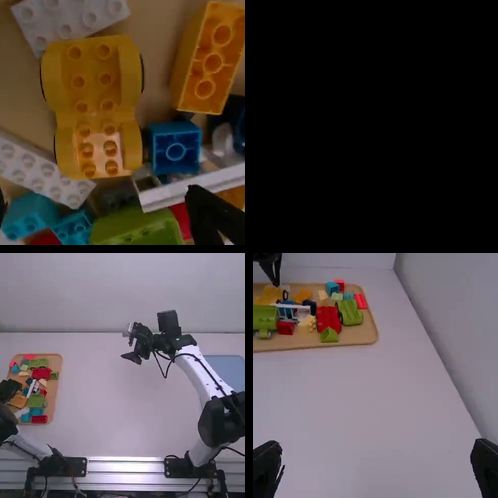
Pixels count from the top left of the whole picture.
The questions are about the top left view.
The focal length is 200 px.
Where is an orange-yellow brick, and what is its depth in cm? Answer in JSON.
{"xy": [213, 58], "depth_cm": 12.6}
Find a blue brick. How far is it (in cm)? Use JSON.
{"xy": [176, 149], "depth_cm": 14.0}
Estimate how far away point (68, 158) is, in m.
0.13
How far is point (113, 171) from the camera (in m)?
0.14
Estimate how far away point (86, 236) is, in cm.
17.4
